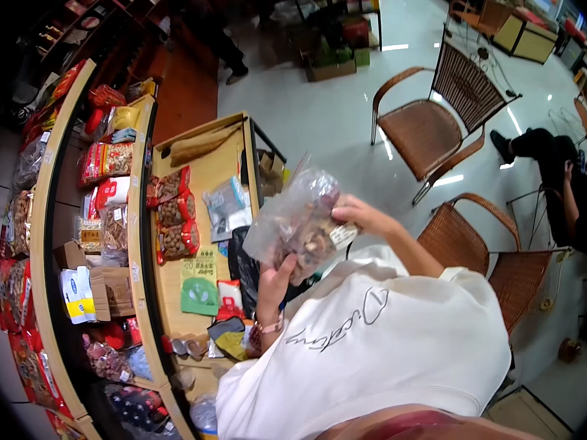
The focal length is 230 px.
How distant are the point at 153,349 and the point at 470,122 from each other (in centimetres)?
164.4

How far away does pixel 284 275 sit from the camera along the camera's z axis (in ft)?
1.097

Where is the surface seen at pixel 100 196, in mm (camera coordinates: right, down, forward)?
(-740, -91, 616)

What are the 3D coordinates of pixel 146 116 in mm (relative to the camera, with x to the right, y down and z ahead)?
(-635, -444, 739)

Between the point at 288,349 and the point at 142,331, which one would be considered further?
the point at 142,331

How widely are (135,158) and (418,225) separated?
156.1 cm

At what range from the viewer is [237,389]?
26.7 cm

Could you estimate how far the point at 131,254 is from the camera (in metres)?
0.601

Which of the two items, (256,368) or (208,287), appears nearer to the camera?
(256,368)

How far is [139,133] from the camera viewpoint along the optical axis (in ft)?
2.294

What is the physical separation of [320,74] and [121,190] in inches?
66.80

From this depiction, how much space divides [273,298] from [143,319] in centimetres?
56.3

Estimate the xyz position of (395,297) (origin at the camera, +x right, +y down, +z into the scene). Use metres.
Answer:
(0.129, 0.099, 0.253)

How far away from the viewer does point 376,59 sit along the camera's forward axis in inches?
64.30

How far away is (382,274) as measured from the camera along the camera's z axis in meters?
0.423

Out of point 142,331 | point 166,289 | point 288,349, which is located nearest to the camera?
point 288,349

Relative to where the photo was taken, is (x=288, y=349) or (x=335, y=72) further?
(x=335, y=72)

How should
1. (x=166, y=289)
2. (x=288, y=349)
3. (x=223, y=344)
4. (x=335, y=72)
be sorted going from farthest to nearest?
(x=335, y=72) → (x=166, y=289) → (x=223, y=344) → (x=288, y=349)

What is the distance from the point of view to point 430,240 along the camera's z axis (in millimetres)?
897

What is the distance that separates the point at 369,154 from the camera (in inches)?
57.27

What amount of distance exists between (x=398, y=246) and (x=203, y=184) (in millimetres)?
1014

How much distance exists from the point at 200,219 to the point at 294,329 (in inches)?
34.18

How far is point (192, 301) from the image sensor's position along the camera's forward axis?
0.967 m
